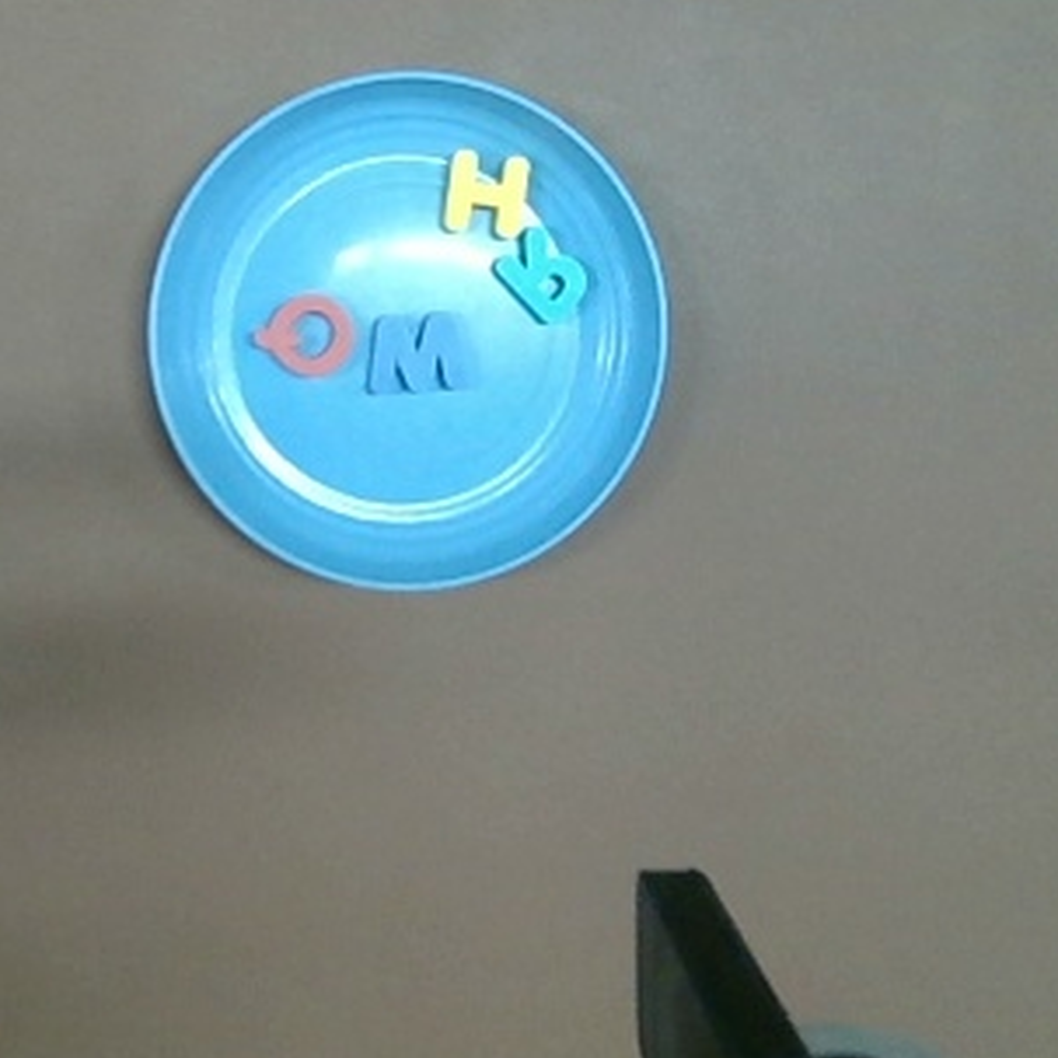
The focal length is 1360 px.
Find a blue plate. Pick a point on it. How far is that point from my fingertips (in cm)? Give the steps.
Where the fingertips would meet: at (243, 891), depth ~ 16.4 cm
Blue plate: at (406, 322), depth ~ 53.7 cm
Forward = object depth - fingertip depth = 53.7 - 16.4 = 37.3 cm
Right of the fingertips ~ 4.0 cm
Down from the fingertips ~ -9.0 cm
Straight-line distance = sqrt(forward**2 + right**2 + down**2) = sqrt(37.3**2 + 4.0**2 + (-9.0)**2) = 38.6 cm
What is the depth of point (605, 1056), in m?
0.563
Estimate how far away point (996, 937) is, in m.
0.562
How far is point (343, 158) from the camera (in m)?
0.532
